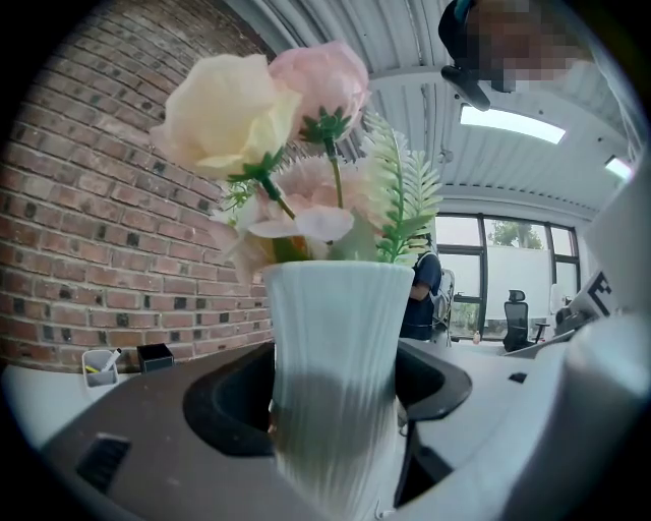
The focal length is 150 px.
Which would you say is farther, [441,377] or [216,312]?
[216,312]

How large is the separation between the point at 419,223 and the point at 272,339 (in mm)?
898

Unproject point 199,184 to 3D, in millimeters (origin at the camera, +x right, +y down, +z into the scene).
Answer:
(-448, -276, 416)

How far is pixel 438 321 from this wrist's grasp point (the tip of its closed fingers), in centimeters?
115.2

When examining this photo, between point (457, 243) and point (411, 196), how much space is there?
309.0 centimetres

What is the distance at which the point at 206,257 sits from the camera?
47.4 cm

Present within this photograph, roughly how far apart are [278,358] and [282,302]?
3.0cm

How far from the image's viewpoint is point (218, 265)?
513 millimetres

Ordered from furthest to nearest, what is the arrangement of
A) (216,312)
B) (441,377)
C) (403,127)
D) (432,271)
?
1. (403,127)
2. (432,271)
3. (216,312)
4. (441,377)

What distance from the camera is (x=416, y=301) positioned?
931 millimetres

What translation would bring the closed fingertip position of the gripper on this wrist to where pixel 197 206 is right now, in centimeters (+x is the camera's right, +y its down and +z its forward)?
(-45.6, -25.1, 31.4)

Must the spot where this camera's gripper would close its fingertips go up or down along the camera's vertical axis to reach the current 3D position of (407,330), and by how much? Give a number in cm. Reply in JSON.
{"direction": "down", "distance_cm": 41.2}

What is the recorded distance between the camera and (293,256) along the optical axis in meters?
0.06

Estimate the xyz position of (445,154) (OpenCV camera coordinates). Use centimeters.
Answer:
(128.8, -118.8, 122.3)

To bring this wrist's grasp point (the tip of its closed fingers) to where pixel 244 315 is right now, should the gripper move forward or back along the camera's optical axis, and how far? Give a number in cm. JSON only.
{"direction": "forward", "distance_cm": 51.3}

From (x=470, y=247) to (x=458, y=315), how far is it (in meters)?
1.19

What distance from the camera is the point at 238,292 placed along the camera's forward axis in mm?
597

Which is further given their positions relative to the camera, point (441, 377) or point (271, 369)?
point (271, 369)

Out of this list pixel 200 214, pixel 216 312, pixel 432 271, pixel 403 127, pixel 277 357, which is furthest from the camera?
pixel 403 127

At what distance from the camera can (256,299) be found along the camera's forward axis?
0.69 m

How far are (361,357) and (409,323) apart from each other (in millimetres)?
1110

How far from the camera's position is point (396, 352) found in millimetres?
64

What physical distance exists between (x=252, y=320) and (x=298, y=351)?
73.4 cm

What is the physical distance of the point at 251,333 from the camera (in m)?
0.66

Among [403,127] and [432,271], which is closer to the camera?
[432,271]

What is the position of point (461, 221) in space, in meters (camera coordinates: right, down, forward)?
(2.416, -0.747, 2.201)

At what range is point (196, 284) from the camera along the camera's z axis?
0.44 meters
